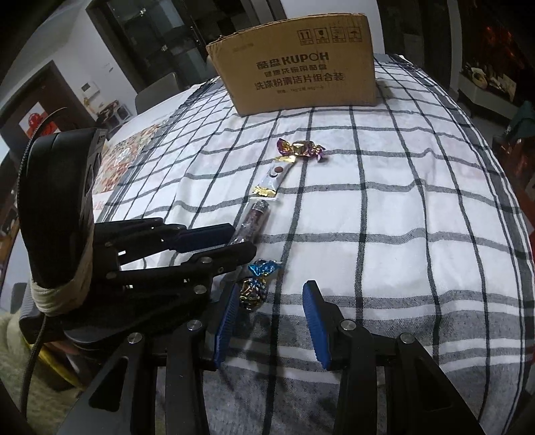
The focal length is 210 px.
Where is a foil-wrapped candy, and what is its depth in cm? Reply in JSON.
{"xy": [253, 293], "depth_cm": 14.6}
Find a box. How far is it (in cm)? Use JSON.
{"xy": [311, 61], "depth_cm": 20.5}
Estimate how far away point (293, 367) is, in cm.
12.1
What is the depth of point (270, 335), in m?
0.138
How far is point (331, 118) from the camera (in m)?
0.251
